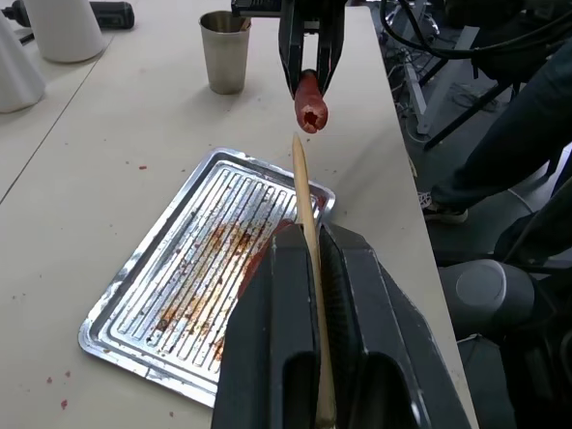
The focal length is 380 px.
[request] Tell me the distance from the viewpoint to the surface at [287, 8].
[reply] 24.6 centimetres
[request] Is the grey cup at pixel [225, 51] nearer to the camera than the surface at [214, 314], or the other way round?
[reply] The surface at [214, 314]
[request] If I drew a straight line from the grey cup at pixel [225, 51] to the surface at [214, 314], how long would it be?
[reply] 30.2 centimetres
[request] Give the 3D distance separating the surface at [173, 240] and the surface at [287, 8].
[reply] 20.4 centimetres
[request] What is the depth value of the surface at [537, 347]?
[reply] 36.8 centimetres
[request] which is deeper the surface at [131, 342] or the surface at [328, 401]
[reply] The surface at [131, 342]
[request] Give me the depth of the surface at [173, 240].
[reply] 32.7 centimetres
